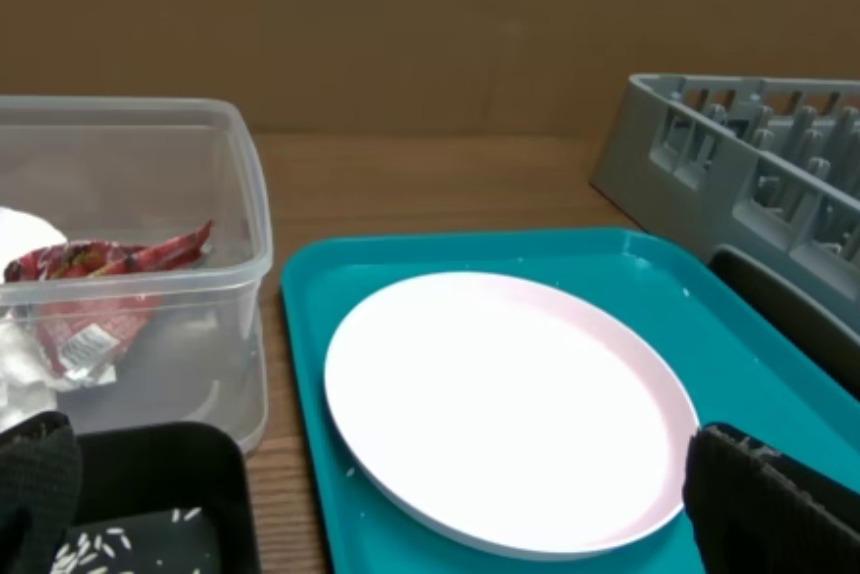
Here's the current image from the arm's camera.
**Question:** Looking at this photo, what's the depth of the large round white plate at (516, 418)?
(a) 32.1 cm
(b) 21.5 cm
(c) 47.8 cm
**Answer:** (a)

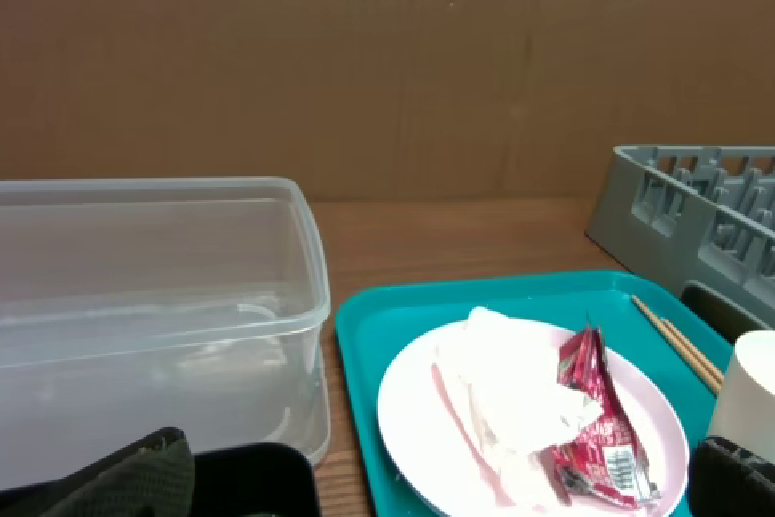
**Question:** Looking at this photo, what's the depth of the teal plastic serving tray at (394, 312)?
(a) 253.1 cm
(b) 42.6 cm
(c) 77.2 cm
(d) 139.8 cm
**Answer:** (b)

